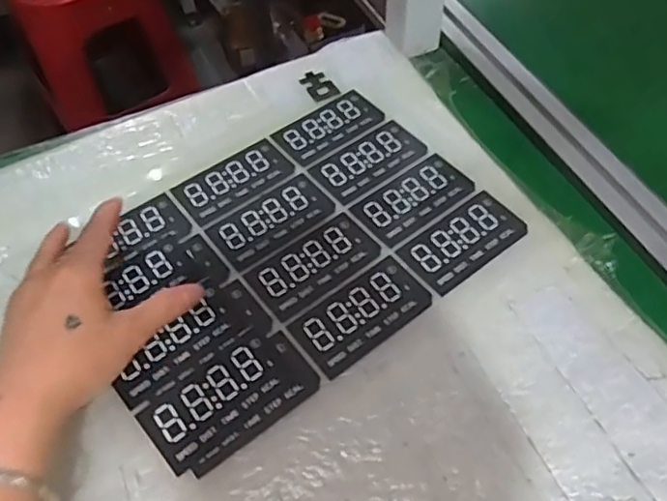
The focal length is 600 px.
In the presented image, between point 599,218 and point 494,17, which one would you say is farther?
point 494,17

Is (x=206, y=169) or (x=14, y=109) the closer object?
(x=206, y=169)

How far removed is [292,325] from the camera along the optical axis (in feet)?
1.308

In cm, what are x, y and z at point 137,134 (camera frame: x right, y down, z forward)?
(-16.7, -9.9, 51.4)

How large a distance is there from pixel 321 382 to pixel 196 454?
0.085m

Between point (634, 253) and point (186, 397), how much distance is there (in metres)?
0.327

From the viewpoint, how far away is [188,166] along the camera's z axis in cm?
48.9

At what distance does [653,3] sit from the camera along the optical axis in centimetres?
125.3

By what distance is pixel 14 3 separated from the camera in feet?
4.182

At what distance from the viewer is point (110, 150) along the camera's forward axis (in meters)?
0.504

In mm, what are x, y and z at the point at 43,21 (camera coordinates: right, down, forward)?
(-622, -490, 1289)

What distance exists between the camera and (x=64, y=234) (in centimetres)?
40.7

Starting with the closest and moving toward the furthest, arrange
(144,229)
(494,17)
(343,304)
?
(343,304) → (144,229) → (494,17)

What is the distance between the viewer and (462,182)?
0.467 metres

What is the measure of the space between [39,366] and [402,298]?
0.223 meters

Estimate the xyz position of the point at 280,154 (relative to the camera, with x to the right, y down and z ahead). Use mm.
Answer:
(-43, -79, 494)

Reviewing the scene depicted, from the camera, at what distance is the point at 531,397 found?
0.364 metres

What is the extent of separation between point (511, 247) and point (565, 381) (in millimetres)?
106

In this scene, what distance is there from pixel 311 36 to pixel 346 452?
1.282 m

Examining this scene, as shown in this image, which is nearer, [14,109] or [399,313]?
[399,313]

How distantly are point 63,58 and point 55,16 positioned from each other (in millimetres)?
87

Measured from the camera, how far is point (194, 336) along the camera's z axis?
0.397 m

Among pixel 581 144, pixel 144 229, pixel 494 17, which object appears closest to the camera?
pixel 144 229
